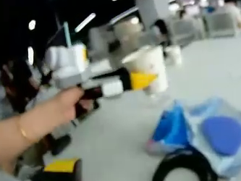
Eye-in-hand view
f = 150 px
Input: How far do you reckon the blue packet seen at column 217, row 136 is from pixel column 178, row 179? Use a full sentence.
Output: A string stretched from the blue packet seen at column 217, row 136 to pixel column 178, row 179 would measure 10.6cm.
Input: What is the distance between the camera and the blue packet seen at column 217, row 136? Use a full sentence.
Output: From the lens, the blue packet seen at column 217, row 136 is about 22.7cm away.
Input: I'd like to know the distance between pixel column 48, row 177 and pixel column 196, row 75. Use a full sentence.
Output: The segment joining pixel column 48, row 177 and pixel column 196, row 75 has a length of 55.7cm.
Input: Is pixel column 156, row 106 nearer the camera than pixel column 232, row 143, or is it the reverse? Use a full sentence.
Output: Looking at pixel column 156, row 106 and pixel column 232, row 143, the camera sits closer to pixel column 232, row 143.
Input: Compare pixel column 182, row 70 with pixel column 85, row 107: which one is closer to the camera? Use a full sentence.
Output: In the depth comparison of pixel column 182, row 70 and pixel column 85, row 107, the closer one is pixel column 85, row 107.
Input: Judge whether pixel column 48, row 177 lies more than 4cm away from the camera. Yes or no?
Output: Yes.
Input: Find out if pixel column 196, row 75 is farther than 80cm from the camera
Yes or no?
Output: No.
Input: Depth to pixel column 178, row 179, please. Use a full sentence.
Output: From the lens, pixel column 178, row 179 is about 21.2cm away.
